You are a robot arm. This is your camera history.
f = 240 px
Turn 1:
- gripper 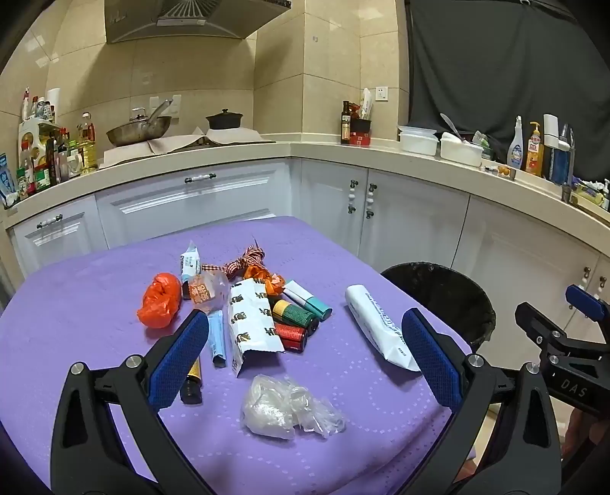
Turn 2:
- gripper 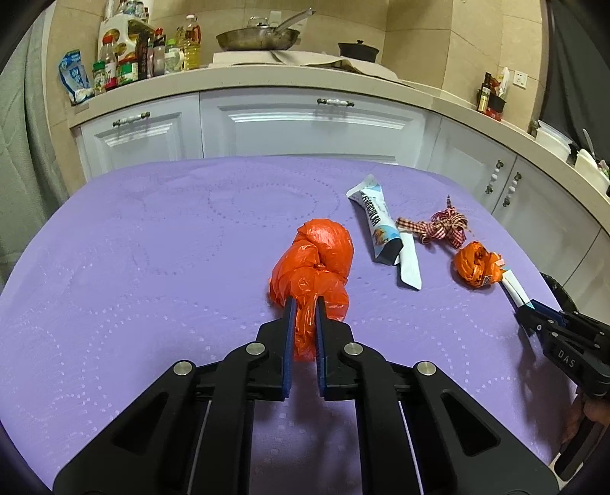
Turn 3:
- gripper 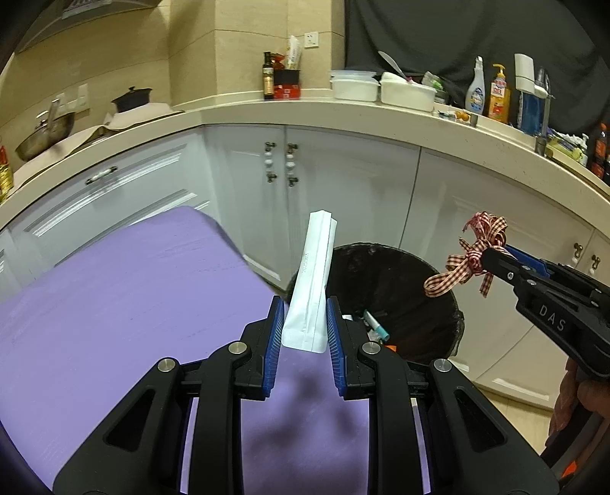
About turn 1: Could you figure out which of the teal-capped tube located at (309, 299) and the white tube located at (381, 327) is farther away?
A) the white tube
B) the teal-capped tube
B

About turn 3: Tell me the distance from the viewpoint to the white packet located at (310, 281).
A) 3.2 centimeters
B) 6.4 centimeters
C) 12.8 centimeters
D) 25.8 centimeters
C

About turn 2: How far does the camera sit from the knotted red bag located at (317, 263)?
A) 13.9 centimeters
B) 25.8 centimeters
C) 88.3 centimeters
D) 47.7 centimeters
A

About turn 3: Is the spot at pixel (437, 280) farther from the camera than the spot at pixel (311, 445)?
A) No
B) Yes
B

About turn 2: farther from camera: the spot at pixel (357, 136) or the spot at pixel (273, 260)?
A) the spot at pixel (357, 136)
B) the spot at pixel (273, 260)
A

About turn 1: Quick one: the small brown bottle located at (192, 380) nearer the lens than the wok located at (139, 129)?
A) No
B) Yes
B

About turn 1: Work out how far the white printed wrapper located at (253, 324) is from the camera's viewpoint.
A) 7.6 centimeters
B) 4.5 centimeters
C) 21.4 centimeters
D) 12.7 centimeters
C

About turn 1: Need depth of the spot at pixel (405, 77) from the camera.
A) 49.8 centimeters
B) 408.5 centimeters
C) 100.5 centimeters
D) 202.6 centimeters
C

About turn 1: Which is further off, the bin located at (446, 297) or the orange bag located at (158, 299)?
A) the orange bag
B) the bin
B

